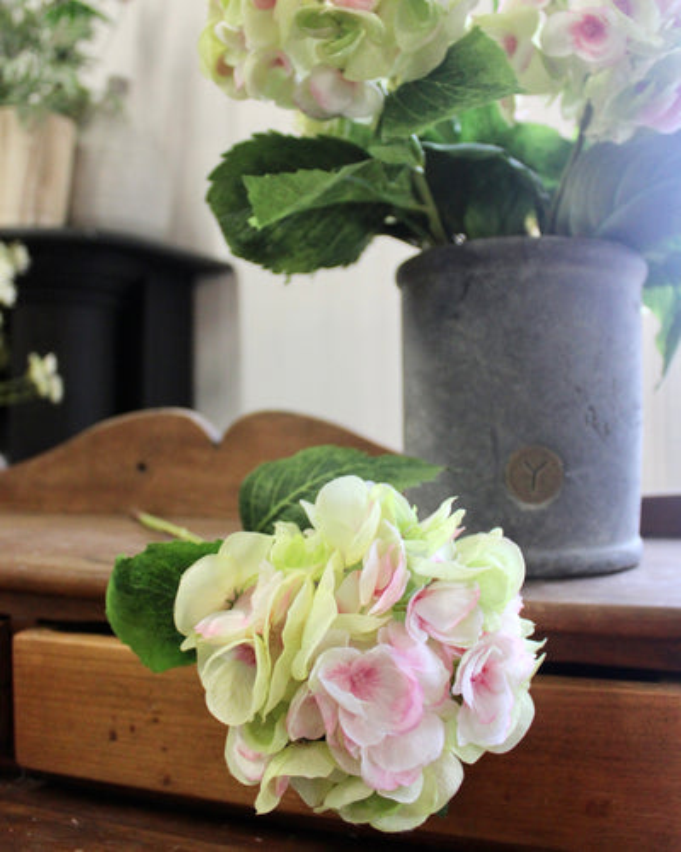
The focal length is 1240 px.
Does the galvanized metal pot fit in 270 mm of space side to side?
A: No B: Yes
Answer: B
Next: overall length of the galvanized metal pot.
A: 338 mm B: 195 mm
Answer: B
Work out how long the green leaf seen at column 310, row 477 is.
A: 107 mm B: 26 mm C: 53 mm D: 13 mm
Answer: A
